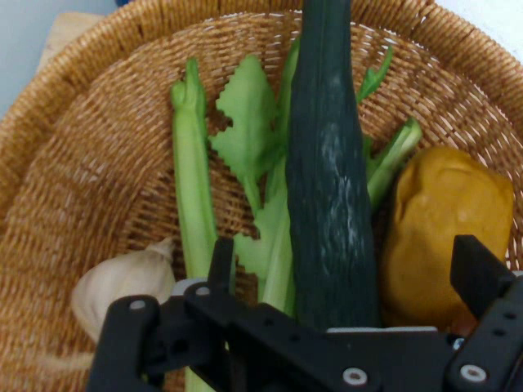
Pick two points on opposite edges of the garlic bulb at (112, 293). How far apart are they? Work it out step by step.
Actual span ~ 5.1 cm
Opposite edges: (75, 316), (171, 259)
Apparent span = sqrt((171 - 75)**2 + (316 - 259)**2) = 112 px
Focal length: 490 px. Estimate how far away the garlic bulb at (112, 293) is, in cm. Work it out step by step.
Distance = focal length * actual span / apparent span = 490 * 5.1 / 112 = 22.3 cm
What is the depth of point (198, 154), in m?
0.257
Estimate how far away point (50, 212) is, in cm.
24.5
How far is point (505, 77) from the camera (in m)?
0.228
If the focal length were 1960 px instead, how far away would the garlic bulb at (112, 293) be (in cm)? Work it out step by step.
Distance = focal length * actual span / apparent span = 1960 * 5.1 / 112 = 89.2 cm
